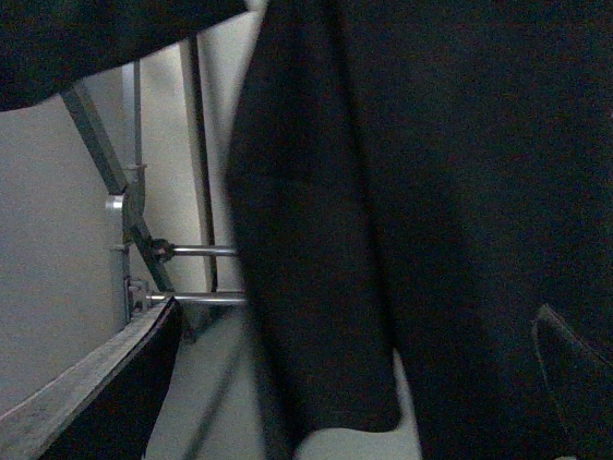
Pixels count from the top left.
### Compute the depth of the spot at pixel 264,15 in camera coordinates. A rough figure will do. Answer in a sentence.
The spot at pixel 264,15 has a depth from the camera of 0.21 m.

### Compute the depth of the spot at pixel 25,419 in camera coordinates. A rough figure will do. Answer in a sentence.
The spot at pixel 25,419 has a depth from the camera of 0.06 m.

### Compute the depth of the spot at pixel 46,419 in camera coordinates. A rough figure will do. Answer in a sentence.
The spot at pixel 46,419 has a depth from the camera of 0.06 m.

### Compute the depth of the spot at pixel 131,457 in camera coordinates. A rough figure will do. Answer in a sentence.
The spot at pixel 131,457 has a depth from the camera of 0.08 m.

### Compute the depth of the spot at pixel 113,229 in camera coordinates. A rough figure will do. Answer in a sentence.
The spot at pixel 113,229 has a depth from the camera of 0.88 m.

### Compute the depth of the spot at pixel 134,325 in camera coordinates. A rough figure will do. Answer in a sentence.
The spot at pixel 134,325 has a depth from the camera of 0.09 m.

